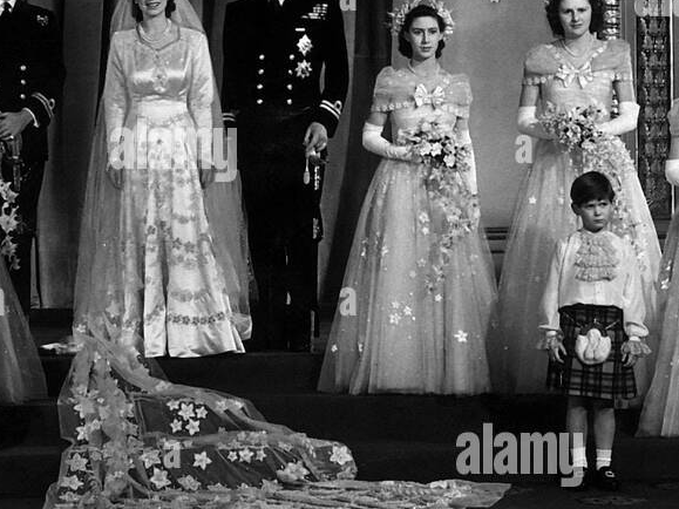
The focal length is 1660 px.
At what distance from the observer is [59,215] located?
7.44 meters

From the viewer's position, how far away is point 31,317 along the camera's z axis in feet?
23.5

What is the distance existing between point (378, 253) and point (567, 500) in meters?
1.18

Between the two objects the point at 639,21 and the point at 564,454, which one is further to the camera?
the point at 639,21

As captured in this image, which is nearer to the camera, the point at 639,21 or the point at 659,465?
the point at 659,465

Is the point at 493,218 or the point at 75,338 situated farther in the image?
the point at 493,218

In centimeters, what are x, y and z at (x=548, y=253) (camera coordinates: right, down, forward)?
(75, 0, 610)

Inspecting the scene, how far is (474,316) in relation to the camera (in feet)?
19.5

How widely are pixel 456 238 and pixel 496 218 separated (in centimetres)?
150

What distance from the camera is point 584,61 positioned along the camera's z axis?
20.3ft

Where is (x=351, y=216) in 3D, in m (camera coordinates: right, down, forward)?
(0.05, -0.17, 7.58)

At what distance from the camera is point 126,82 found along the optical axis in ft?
19.8

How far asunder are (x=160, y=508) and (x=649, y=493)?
5.17 ft

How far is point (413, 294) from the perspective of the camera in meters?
5.95

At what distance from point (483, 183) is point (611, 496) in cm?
238

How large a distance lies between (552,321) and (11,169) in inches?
87.4

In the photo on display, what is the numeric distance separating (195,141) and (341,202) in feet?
5.51

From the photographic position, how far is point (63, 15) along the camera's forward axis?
7.38 m

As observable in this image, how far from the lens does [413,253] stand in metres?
5.99

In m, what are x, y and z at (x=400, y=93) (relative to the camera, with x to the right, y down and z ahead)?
(0.22, -0.59, 6.16)

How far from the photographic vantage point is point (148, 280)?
5.93 meters
